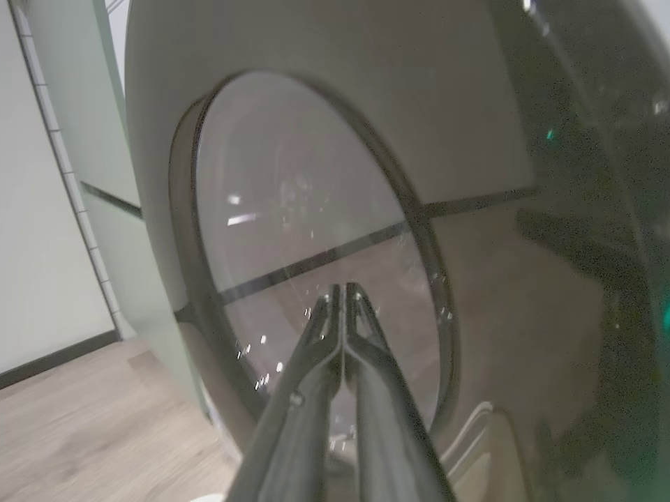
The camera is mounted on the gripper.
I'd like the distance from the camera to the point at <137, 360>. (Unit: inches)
approximately 38.1 inches

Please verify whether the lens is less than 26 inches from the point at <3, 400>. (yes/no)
no

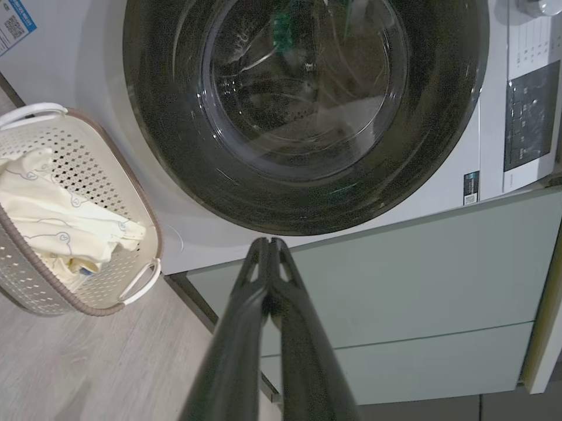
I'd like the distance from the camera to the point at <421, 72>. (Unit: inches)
approximately 15.4 inches

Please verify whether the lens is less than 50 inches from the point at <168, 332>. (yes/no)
yes

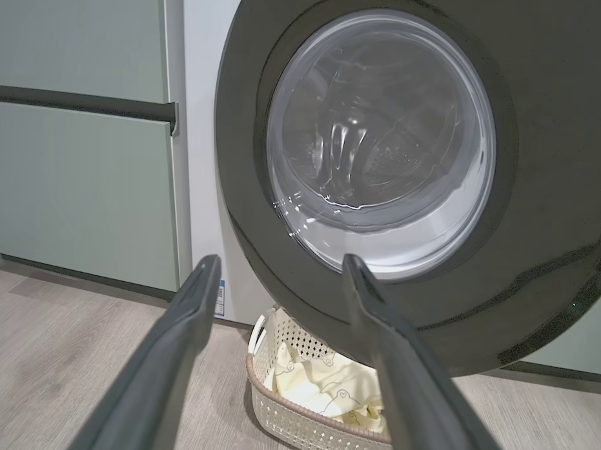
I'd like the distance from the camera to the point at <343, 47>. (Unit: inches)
approximately 16.8 inches

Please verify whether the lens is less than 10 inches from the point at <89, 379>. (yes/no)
no

